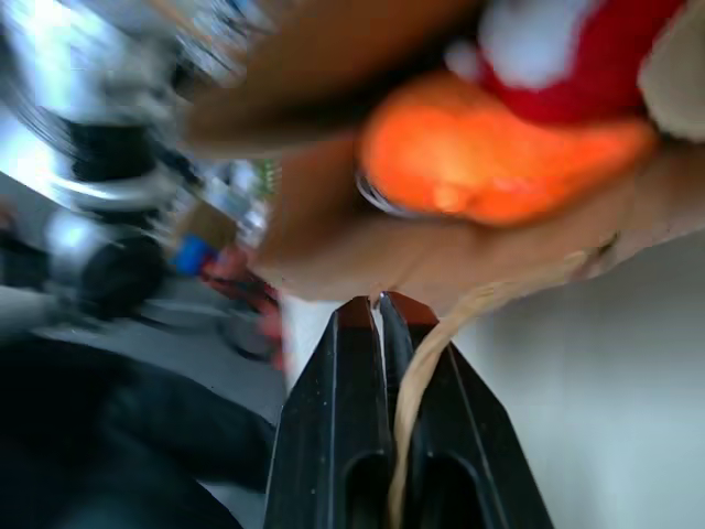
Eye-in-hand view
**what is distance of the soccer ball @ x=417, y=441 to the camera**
Soccer ball not found.

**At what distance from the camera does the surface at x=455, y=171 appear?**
Approx. 5.8in.

